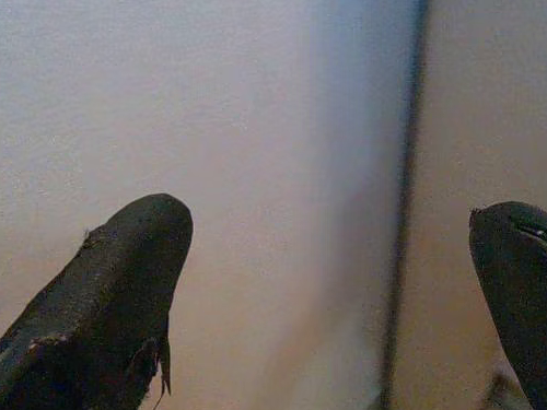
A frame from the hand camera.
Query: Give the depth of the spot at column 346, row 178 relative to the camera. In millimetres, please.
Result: 406 millimeters
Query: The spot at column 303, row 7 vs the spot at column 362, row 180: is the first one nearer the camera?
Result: Yes
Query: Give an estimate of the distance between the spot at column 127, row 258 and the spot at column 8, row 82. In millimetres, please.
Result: 170 millimeters
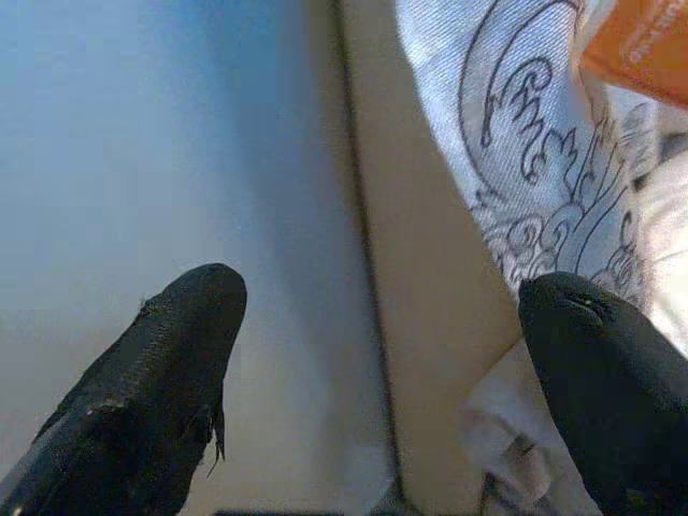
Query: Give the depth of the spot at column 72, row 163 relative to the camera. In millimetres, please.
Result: 200 millimeters
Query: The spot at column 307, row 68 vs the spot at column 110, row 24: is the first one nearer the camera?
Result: No
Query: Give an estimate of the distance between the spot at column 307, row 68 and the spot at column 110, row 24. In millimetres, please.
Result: 113 millimeters
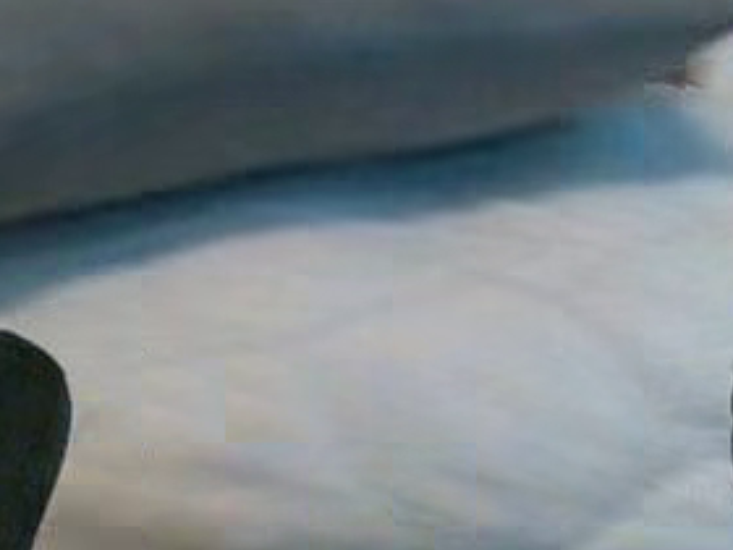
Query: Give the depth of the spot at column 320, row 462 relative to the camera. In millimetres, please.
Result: 362 millimeters
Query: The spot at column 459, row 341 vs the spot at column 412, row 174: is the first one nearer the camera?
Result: Yes
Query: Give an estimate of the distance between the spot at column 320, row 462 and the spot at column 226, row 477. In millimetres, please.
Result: 33 millimeters
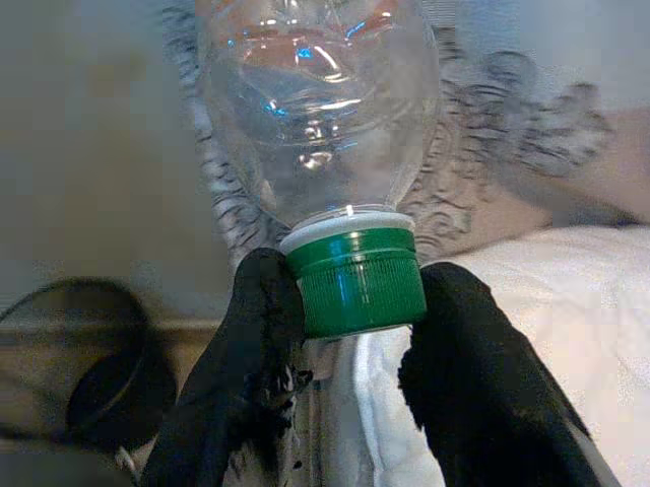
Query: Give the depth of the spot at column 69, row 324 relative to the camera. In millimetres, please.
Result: 850 millimeters
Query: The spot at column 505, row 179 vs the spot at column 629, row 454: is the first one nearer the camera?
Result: No
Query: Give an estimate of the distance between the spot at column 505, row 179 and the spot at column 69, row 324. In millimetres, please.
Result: 891 millimeters
